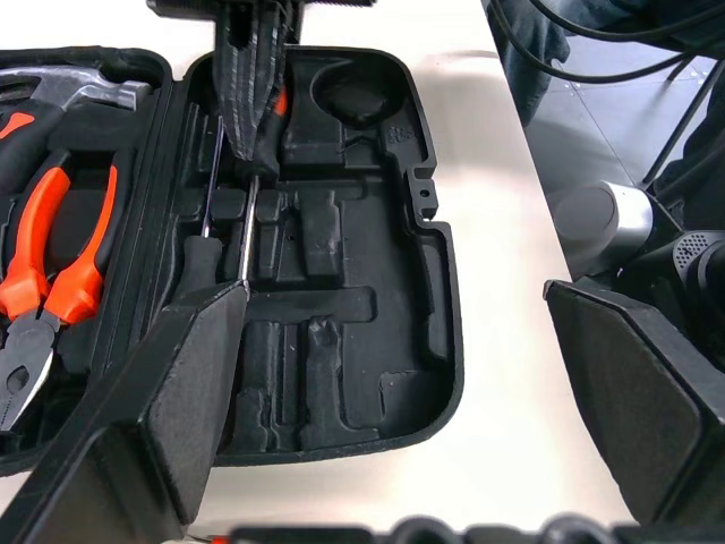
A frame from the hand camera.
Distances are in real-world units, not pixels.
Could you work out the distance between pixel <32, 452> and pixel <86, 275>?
0.073 m.

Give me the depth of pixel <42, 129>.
0.235 m.

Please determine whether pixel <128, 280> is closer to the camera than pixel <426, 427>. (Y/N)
N.

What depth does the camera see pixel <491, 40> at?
0.336 m.

